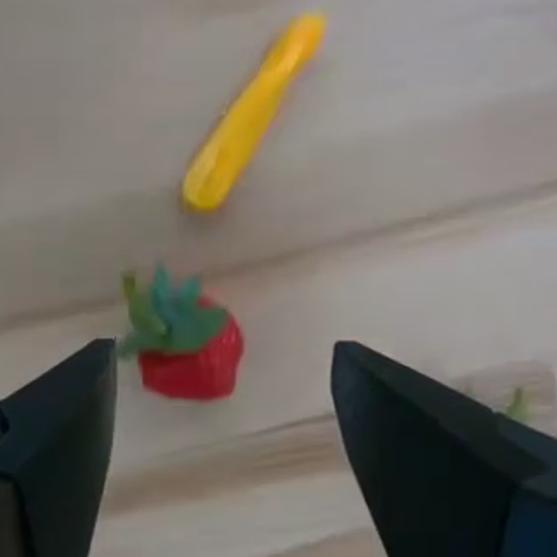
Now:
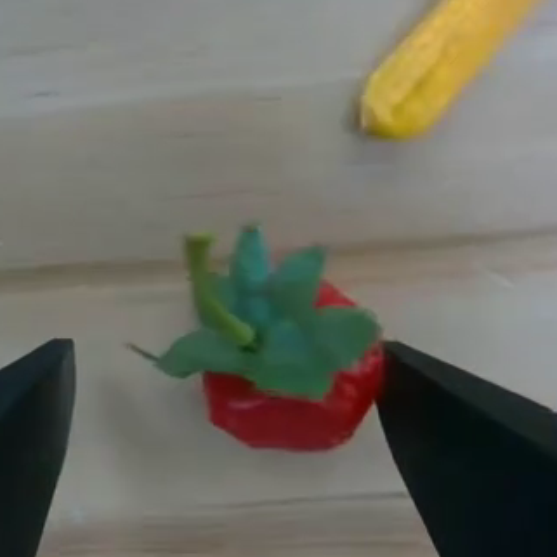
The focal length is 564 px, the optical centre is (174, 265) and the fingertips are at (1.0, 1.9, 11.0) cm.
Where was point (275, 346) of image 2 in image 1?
[178, 333]
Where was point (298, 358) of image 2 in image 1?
[191, 339]
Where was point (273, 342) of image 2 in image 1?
[177, 332]
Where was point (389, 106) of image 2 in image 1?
[195, 194]
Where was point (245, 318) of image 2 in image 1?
[160, 320]
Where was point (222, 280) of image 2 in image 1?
[146, 299]
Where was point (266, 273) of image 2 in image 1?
[169, 292]
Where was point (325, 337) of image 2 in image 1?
[205, 325]
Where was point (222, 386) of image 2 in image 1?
[149, 363]
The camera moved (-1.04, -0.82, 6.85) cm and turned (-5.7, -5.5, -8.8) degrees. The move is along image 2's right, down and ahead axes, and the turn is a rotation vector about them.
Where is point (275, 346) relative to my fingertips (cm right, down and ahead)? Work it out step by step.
Match in image 1: (178, 333)
Lens distortion: small
With the camera's turn undone = (178, 333) rotated by (5.7, 5.5, 8.8) degrees = (226, 281)
Disparity in y = 281 − 346 = -65 px
Pixels from centre = 281 − 265 = 16 px
Depth = (focal length × move down − pixels from centre × move ahead) ÷ disparity = (564 × (-0.82) − 16 × 6.85) ÷ (-65) = (-462.48 − 109.6) ÷ (-65) = -572.08 ÷ (-65) = 8.8 cm
Right of the camera = (x − centre x) × depth ÷ focal length = (275 − 174) × 8.8 ÷ 564 = 1.6 cm
Down from the camera = (y − centre y) × depth ÷ focal length = (346 − 265) × 8.8 ÷ 564 = 1.3 cm
Offset = (right, down, depth) − fingertips = (1.6, 1.3, 8.8) − (1.0, 1.9, 11.0) = (0.6, -0.6, -2.2) cm
Between the fingers? maybe
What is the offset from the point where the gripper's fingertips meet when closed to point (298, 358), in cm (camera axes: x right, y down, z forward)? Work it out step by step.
Match in image 1: (191, 339)
Lens distortion: small
With the camera's turn undone = (191, 339) rotated by (5.7, 5.5, 8.8) degrees = (238, 289)
Disparity in y = 289 − 358 = -69 px
Pixels from centre = 289 − 265 = 24 px
Depth = (focal length × move down − pixels from centre × move ahead) ÷ disparity = (564 × (-0.82) − 24 × 6.85) ÷ (-69) = (-462.48 − 164.4) ÷ (-69) = -626.88 ÷ (-69) = 9.1 cm
Right of the camera = (x − centre x) × depth ÷ focal length = (298 − 174) × 9.1 ÷ 564 = 2.0 cm
Down from the camera = (y − centre y) × depth ÷ focal length = (358 − 265) × 9.1 ÷ 564 = 1.5 cm
Offset = (right, down, depth) − fingertips = (2.0, 1.5, 9.1) − (1.0, 1.9, 11.0) = (1.0, -0.4, -1.9) cm
Between the fingers? maybe
